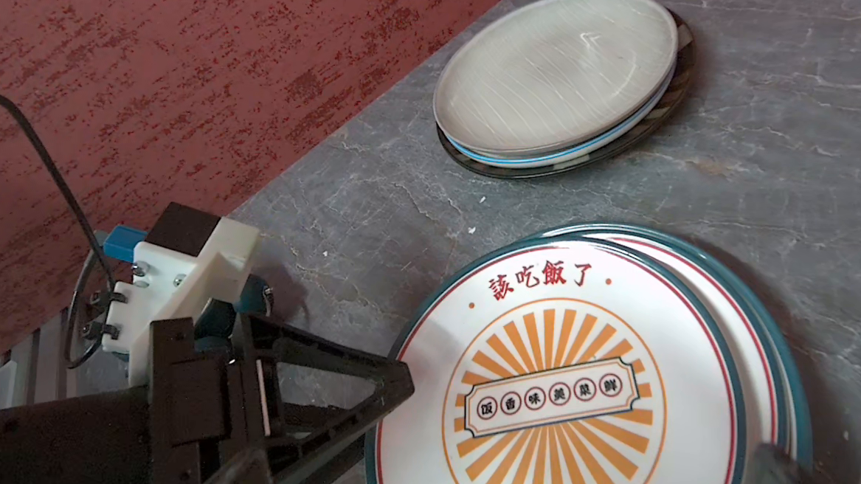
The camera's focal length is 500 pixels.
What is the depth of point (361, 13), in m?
0.583
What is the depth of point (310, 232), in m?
0.452
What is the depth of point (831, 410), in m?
0.230
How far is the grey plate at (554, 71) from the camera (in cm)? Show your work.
Real size ≈ 20.2 cm
Edges: (443, 135), (674, 19)
Size in pixels = √((674 − 443)² + (135 − 19)²) = 258 px
Distance from the camera = focal length × real size ÷ size in pixels = 500 × 20.2 ÷ 258 = 39.1 cm
